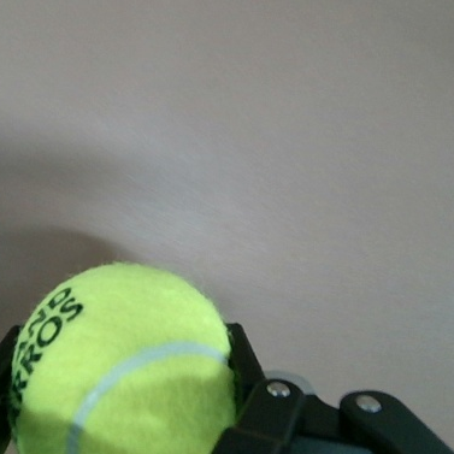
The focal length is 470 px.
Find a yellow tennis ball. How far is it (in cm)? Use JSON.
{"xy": [122, 372], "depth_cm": 11.2}
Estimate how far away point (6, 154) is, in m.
0.202
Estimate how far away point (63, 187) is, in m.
0.206
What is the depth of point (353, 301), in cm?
23.1
